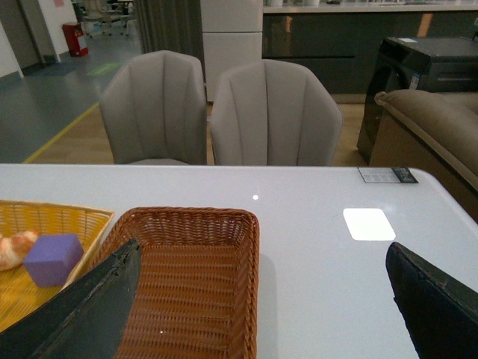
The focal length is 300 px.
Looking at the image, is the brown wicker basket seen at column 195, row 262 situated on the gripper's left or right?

left

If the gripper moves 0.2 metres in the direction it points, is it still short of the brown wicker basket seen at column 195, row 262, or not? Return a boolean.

True

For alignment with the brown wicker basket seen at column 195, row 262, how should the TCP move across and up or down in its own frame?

0.084 metres left; 0.302 metres down

